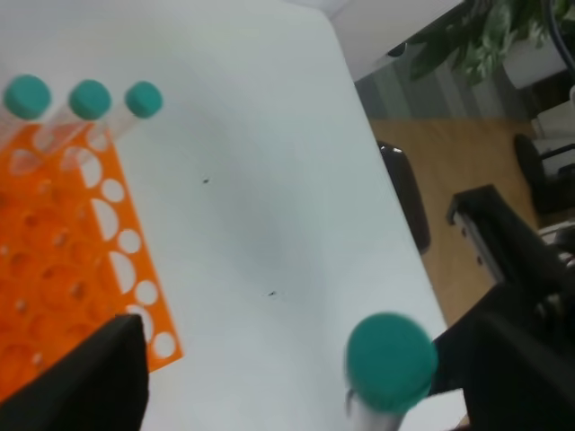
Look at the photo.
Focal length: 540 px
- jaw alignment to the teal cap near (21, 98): Left: 12 centimetres and up: 3 centimetres
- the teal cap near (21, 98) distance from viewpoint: 24 centimetres
